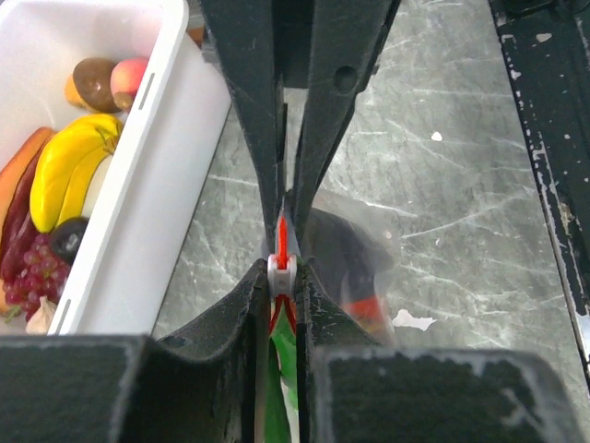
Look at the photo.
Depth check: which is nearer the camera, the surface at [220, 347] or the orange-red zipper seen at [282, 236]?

the surface at [220, 347]

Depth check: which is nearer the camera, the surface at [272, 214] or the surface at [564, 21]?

the surface at [272, 214]

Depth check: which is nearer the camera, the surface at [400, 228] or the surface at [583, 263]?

the surface at [583, 263]

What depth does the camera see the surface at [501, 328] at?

325 millimetres

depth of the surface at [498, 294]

332 millimetres

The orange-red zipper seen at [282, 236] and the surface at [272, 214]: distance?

14 millimetres

